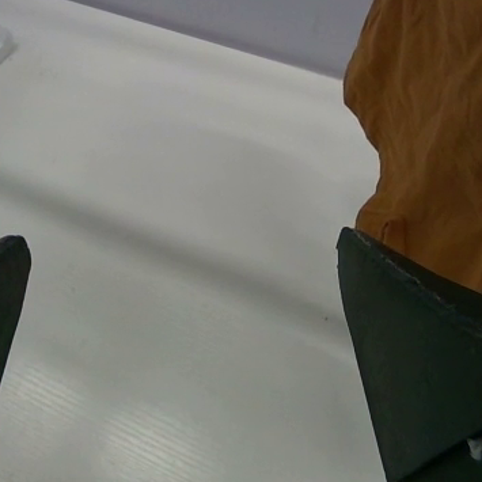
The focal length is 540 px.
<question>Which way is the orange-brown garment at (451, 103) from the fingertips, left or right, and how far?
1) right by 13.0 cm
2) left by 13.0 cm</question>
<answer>1</answer>
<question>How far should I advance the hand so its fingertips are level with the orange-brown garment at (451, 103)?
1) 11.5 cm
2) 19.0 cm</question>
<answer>1</answer>
